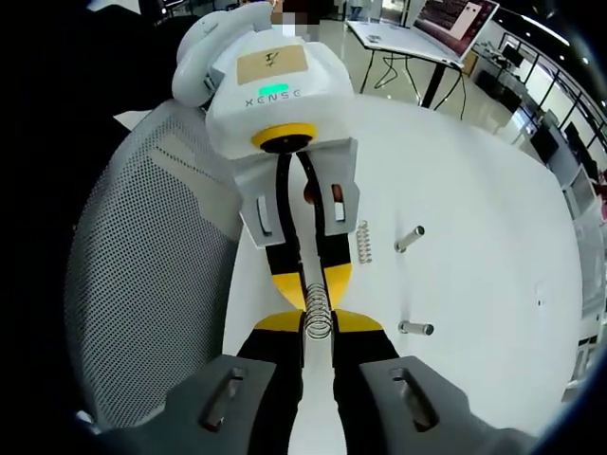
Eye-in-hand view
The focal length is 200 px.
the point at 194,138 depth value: 204 millimetres
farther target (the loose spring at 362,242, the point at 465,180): The point at 465,180
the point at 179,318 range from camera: 178 millimetres
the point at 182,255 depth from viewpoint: 198 millimetres
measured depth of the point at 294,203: 271 millimetres
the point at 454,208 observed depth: 267 millimetres
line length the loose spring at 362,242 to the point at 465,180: 256 millimetres
